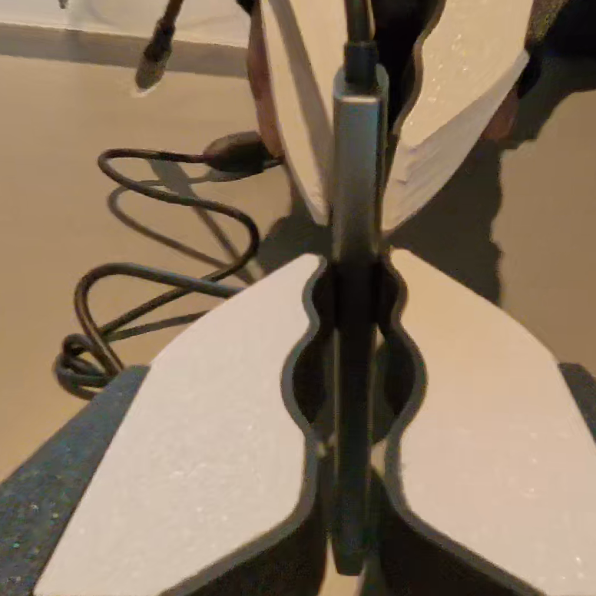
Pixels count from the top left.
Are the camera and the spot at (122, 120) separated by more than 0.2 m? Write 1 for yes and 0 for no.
1

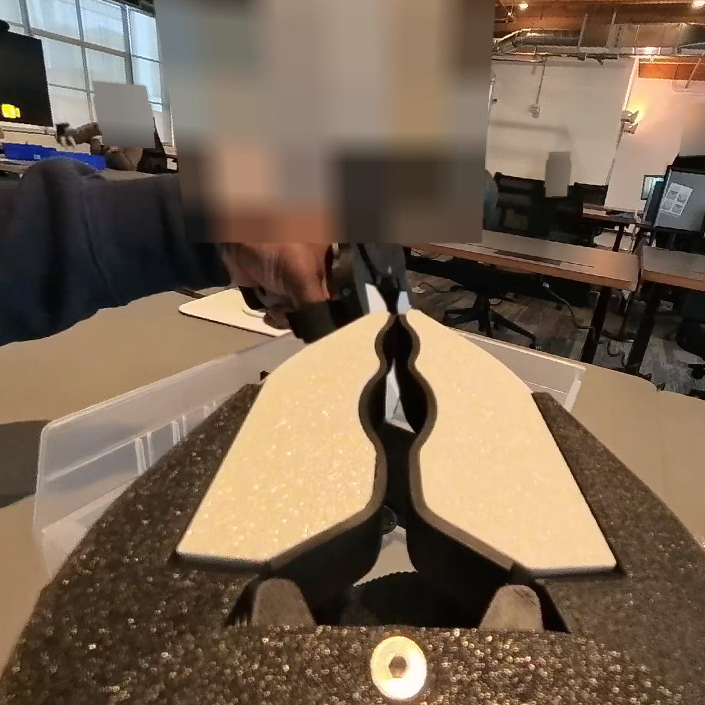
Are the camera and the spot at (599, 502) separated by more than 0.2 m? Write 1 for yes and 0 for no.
0

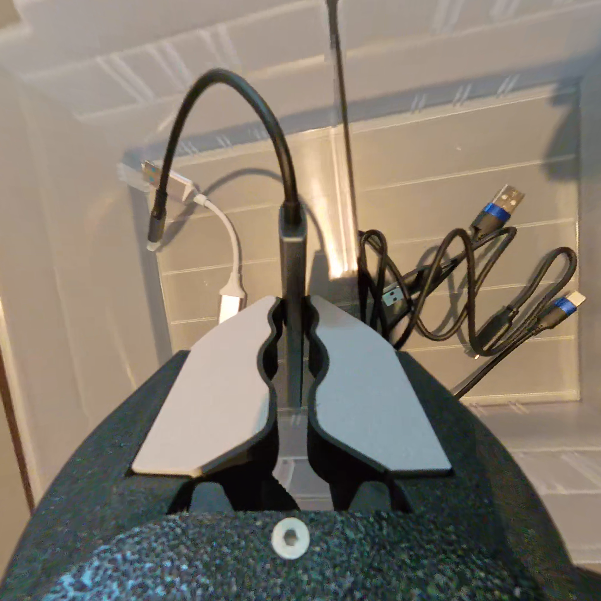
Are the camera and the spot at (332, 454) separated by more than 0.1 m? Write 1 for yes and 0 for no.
0

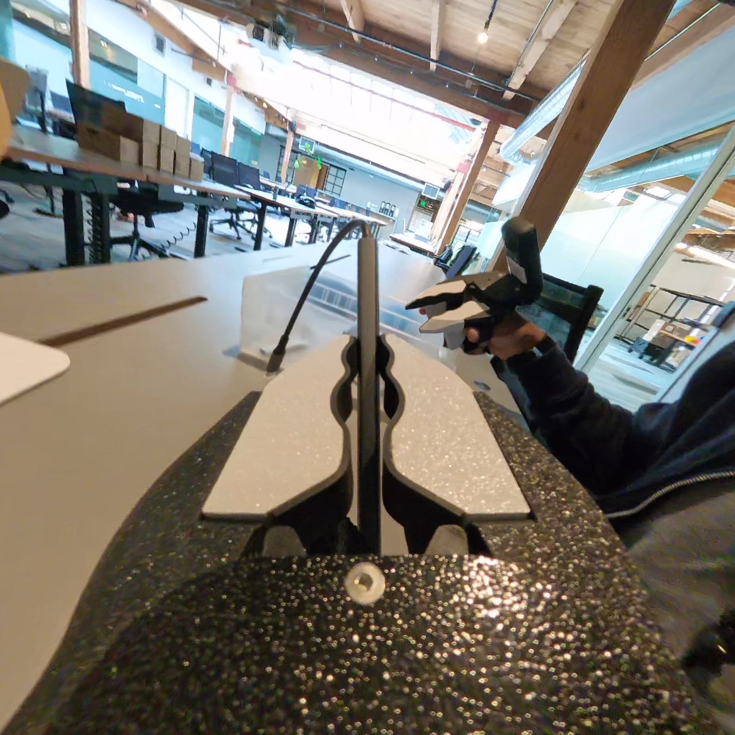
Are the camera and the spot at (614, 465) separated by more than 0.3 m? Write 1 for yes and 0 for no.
1

